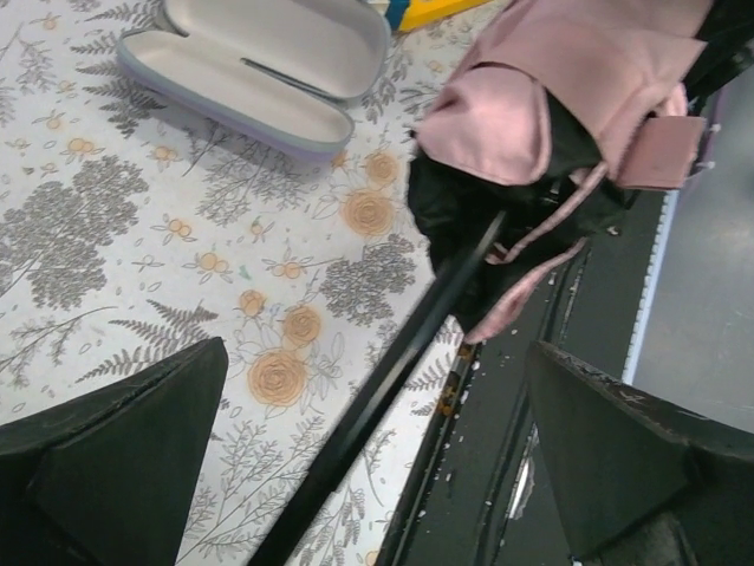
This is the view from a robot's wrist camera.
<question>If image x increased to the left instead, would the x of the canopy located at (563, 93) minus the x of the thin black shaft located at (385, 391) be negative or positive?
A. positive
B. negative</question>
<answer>B</answer>
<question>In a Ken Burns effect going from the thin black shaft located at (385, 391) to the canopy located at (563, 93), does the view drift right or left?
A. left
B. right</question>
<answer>B</answer>
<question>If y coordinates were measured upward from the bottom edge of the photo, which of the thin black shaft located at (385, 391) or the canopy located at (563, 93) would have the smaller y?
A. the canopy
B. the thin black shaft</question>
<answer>B</answer>
